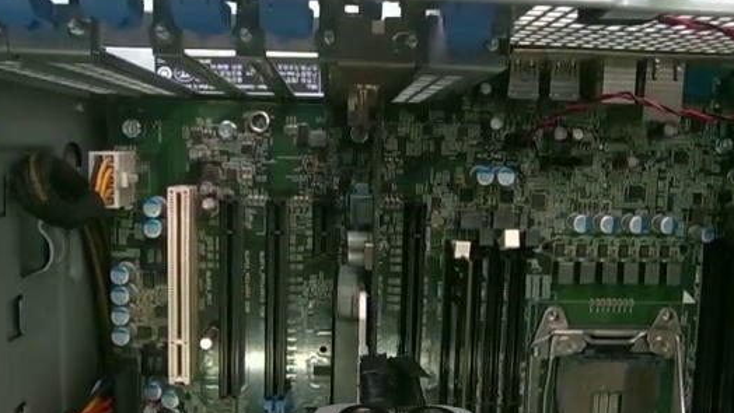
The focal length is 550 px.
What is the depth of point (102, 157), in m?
0.220
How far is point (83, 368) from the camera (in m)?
0.237
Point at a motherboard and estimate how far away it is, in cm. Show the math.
Location: (518, 251)
Edge pixels: (115, 264), (700, 276)
Size in the image = √((700 − 115)² + (276 − 264)²) = 585 px
Real size ≈ 27.1 cm
Distance from the camera = focal length × real size / size in the image = 550 × 27.1 / 585 = 25.5 cm
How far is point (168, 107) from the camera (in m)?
0.242
